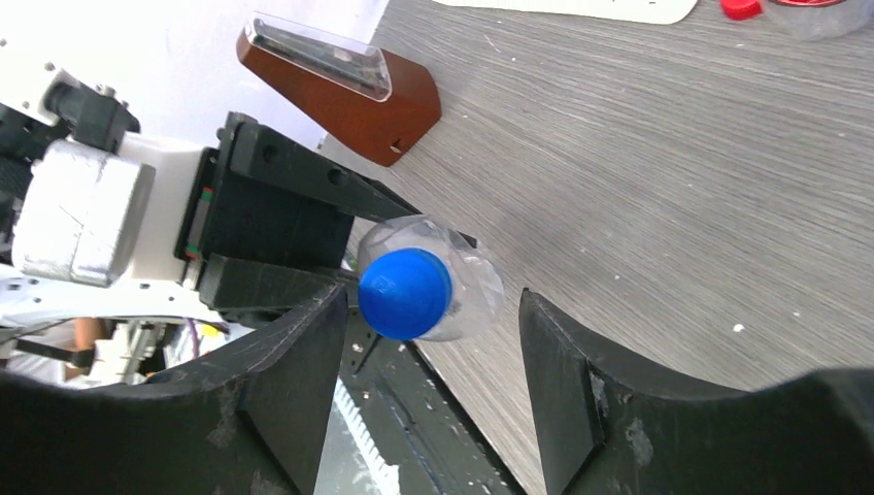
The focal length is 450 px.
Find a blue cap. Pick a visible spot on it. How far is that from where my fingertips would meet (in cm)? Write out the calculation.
Where the fingertips would meet: at (430, 299), depth ≈ 14.9 cm
Blue cap: at (405, 286), depth ≈ 14.6 cm
Forward = object depth − fingertip depth = 14.6 − 14.9 = -0.3 cm
Right of the fingertips ≈ -0.8 cm
Down from the fingertips ≈ -0.5 cm
Straight-line distance = √(forward² + right² + down²) = √((-0.3)² + (-0.8)² + (-0.5)²) = 1.0 cm
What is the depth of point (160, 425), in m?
0.052
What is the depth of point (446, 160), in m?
0.473
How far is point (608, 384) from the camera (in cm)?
7.2
